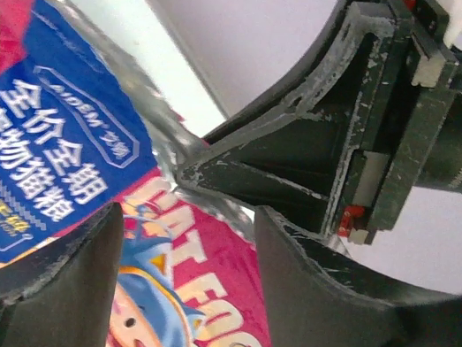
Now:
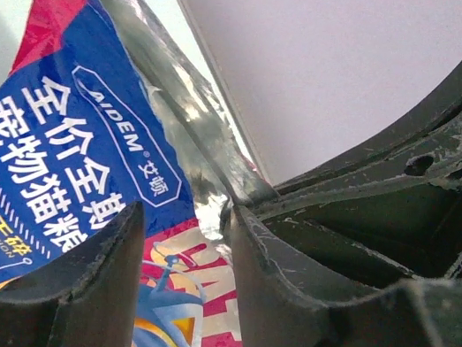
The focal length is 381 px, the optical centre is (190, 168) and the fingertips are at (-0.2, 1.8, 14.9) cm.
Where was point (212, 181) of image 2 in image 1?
[161, 138]
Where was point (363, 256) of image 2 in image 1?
[277, 184]
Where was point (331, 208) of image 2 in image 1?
[249, 148]
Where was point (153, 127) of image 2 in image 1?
[107, 104]
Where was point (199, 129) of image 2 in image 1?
[141, 99]
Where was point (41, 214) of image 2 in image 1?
[31, 191]
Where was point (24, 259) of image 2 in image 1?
[24, 236]
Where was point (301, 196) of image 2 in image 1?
[224, 141]
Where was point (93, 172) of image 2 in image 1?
[67, 150]
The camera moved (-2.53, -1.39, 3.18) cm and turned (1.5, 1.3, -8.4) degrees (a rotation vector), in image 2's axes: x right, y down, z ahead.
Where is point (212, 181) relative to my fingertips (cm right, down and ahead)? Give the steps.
In image 1: (161, 138)
Lens distortion: small
With the camera's turn undone = (161, 138) rotated by (-1.5, -1.3, 8.4) degrees = (156, 143)
Shift in x = 156 − 212 = -56 px
Pixels from centre = 156 − 190 = -34 px
Depth = (focal length × move right − pixels from centre × move ahead) / shift = (381 × (-2.53) − (-34) × 3.18) / (-56) = (-963.93 − (-108.12)) / (-56) = -855.81 / (-56) = 15.3 cm
Right of the camera = (x − centre x) × depth / focal length = (212 − 190) × 15.3 / 381 = 0.9 cm
Down from the camera = (y − centre y) × depth / focal length = (181 − 168) × 15.3 / 381 = 0.5 cm
Offset = (right, down, depth) − fingertips = (0.9, 0.5, 15.3) − (-0.2, 1.8, 14.9) = (1.1, -1.3, 0.4) cm
Would closing now pinch that exact spot? maybe
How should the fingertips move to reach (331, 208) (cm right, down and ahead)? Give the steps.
In image 1: (249, 148)
Lens distortion: small
With the camera's turn undone = (249, 148) rotated by (-1.5, -1.3, 8.4) degrees = (242, 166)
Shift in x = 242 − 331 = -89 px
Pixels from centre = 242 − 190 = 52 px
Depth = (focal length × move right − pixels from centre × move ahead) / shift = (381 × (-2.53) − 52 × 3.18) / (-89) = (-963.93 − 165.36) / (-89) = -1129.29 / (-89) = 12.7 cm
Right of the camera = (x − centre x) × depth / focal length = (331 − 190) × 12.7 / 381 = 4.7 cm
Down from the camera = (y − centre y) × depth / focal length = (208 − 168) × 12.7 / 381 = 1.3 cm
Offset = (right, down, depth) − fingertips = (4.7, 1.3, 12.7) − (-0.2, 1.8, 14.9) = (4.9, -0.5, -2.2) cm
Would closing now pinch that exact spot? no
